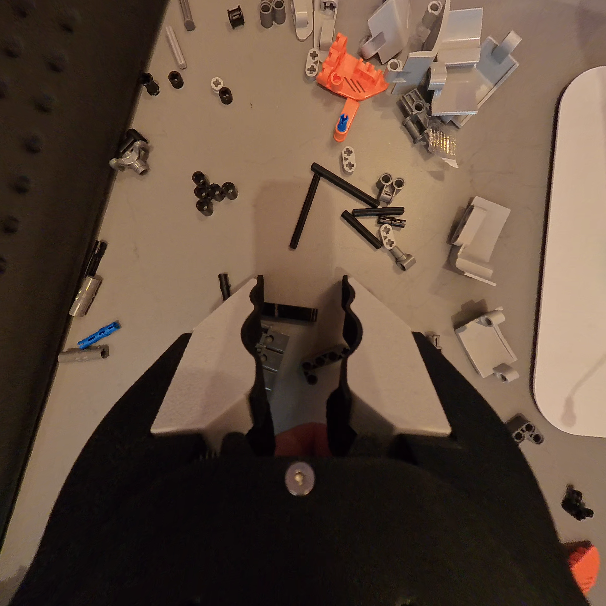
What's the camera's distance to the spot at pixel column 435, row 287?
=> 0.159 meters
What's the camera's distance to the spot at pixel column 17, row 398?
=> 0.139 meters
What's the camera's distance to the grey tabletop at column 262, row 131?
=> 0.156 meters
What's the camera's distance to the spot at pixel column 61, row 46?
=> 0.131 meters
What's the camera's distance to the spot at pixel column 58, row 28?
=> 0.131 meters
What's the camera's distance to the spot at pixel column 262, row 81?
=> 0.156 meters
